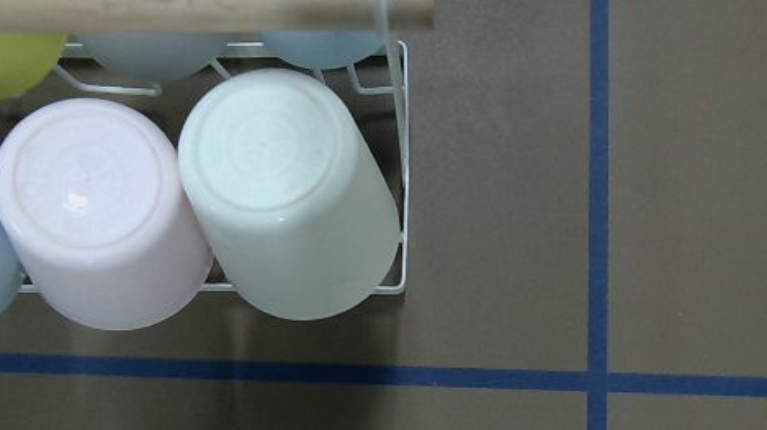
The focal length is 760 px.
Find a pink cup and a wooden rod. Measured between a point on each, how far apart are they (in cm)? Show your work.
Pink cup: pixel (94, 208), depth ≈ 23.4 cm
Wooden rod: pixel (308, 7), depth ≈ 22.4 cm
Offset in the image plane ≈ 8.9 cm
Depth offset = 23.4 − 22.4 = 1.0 cm
Straight-line distance = √(offset in the image plane² + depth offset²) = √(8.9² + 1.0²) = 9.0 cm
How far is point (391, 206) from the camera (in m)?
0.290
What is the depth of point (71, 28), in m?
0.229
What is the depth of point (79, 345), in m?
0.388
